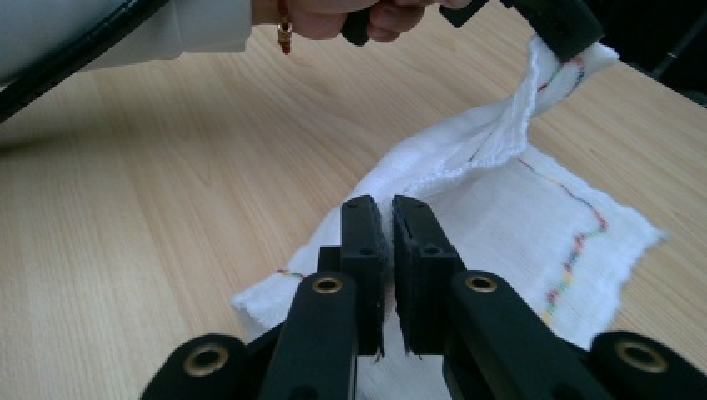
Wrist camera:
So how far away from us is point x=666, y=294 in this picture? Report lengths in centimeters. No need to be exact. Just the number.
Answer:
23
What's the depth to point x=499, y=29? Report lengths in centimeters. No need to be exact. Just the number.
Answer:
44
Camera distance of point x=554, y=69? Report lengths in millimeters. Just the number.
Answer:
218
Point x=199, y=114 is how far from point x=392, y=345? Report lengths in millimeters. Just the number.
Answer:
221
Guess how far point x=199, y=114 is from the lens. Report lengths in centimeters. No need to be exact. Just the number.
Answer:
28
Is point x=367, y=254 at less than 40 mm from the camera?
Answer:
no
